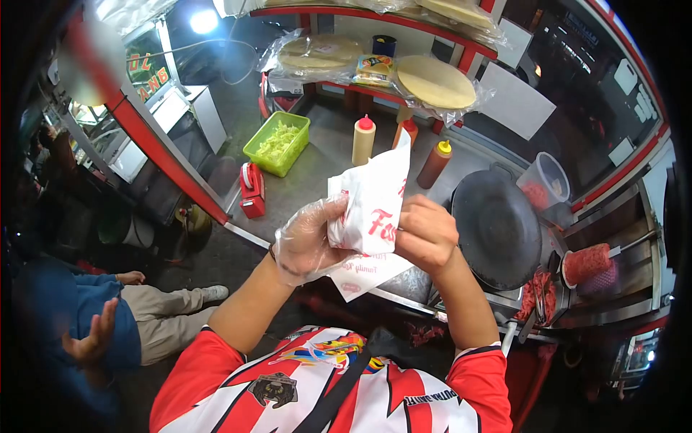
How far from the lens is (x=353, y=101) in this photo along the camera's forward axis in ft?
2.606

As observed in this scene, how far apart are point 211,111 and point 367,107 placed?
56.19 inches

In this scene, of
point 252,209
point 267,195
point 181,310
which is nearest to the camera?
point 252,209

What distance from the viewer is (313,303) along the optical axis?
3.375ft

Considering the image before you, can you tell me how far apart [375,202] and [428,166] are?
484mm

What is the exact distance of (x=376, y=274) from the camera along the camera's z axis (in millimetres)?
592

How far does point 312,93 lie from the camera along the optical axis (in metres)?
0.844

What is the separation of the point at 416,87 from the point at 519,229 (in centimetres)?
47.8

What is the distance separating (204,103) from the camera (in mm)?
1320

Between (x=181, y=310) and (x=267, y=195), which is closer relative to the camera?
(x=267, y=195)

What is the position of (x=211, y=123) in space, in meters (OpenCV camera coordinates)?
(-1.120, -0.809, 1.510)

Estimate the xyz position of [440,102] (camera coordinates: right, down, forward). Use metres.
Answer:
(0.220, -0.267, 0.421)

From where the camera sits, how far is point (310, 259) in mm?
281

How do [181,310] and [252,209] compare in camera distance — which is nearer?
[252,209]

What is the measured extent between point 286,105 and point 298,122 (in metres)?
0.545

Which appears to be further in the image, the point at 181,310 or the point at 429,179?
the point at 181,310

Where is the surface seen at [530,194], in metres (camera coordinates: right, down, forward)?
(0.762, -0.102, 0.664)

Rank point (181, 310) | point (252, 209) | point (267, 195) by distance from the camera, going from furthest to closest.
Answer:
point (181, 310), point (267, 195), point (252, 209)

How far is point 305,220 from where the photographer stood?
0.261 metres

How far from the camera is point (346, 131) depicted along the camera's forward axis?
79.4cm

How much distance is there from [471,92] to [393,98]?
0.219 meters

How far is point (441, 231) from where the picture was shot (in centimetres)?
21.4

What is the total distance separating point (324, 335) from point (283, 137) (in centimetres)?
63.7
